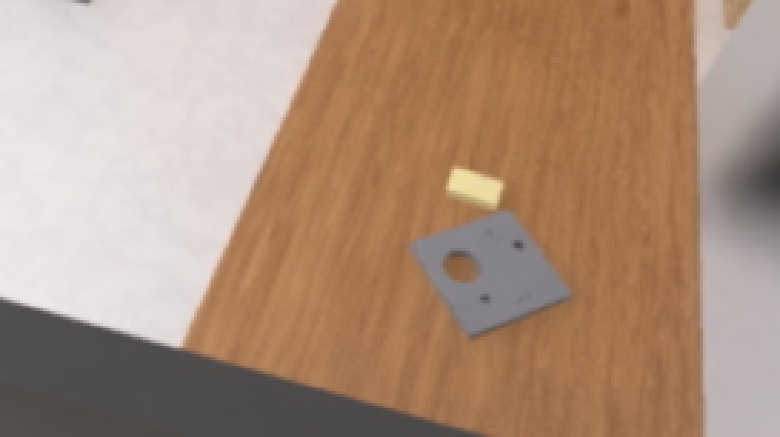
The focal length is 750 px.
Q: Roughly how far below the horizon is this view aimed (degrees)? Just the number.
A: 50
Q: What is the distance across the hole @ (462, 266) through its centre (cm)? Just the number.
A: 4.9
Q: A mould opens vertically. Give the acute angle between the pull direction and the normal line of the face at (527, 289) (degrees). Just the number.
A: 0
